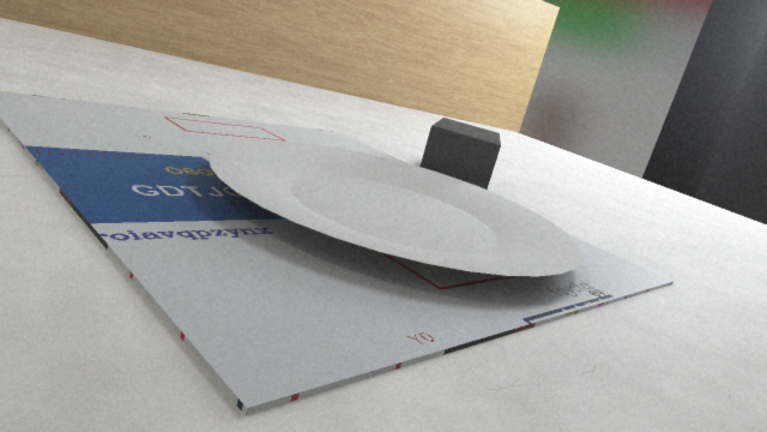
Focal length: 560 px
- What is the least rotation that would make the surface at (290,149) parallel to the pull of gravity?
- 80 deg
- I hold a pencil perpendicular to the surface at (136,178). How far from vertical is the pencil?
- 0 deg
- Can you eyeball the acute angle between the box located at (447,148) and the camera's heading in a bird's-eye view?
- 7 deg
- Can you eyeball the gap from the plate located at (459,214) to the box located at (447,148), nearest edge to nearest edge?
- 19 mm
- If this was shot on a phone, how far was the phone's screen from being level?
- 74 deg
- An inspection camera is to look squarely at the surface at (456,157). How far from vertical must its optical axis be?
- 90 deg
